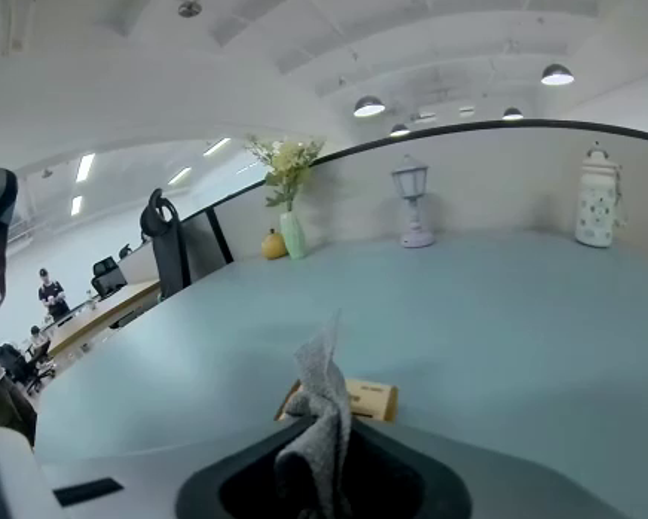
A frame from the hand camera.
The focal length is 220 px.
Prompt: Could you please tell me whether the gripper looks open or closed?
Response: Closed around a grey cloth, it seems

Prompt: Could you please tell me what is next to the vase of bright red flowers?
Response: The flowers are pale yellow-white, not red; a small yellow-orange object is beside the vase

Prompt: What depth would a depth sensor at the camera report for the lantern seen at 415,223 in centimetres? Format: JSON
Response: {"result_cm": 46.1}

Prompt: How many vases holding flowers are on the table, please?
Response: One

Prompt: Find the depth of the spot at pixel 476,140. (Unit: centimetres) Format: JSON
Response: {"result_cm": 42.9}

